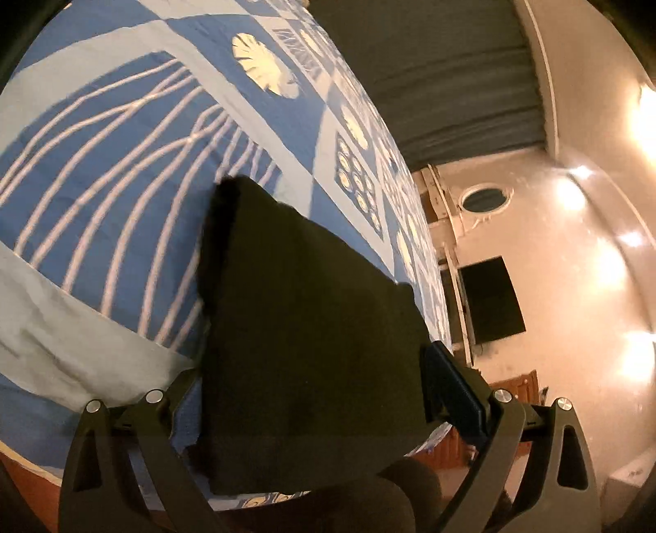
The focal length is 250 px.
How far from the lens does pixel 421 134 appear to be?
264.4 cm

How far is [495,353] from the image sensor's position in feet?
6.116

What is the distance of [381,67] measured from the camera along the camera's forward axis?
196.6cm

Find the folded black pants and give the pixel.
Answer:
(312, 328)

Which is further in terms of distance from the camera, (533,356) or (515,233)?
(515,233)

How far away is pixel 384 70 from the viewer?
1.999m

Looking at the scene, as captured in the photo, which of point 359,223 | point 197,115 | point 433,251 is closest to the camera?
point 197,115

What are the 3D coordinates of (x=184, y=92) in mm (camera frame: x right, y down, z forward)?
(-87, -109, 102)

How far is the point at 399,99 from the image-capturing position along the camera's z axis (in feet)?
7.514

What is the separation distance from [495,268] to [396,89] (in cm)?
218.0

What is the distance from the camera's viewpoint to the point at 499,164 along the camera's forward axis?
2.744 meters

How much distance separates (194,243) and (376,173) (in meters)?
0.504

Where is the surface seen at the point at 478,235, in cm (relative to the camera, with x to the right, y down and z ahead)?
(170.7, -44.8, 251.9)

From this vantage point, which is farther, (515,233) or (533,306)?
(515,233)

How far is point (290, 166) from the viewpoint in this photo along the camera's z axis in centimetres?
19.8

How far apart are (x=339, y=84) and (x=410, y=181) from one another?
99.7cm

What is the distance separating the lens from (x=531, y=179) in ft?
7.759

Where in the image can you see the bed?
[103, 205]

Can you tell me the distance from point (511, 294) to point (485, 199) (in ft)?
4.858
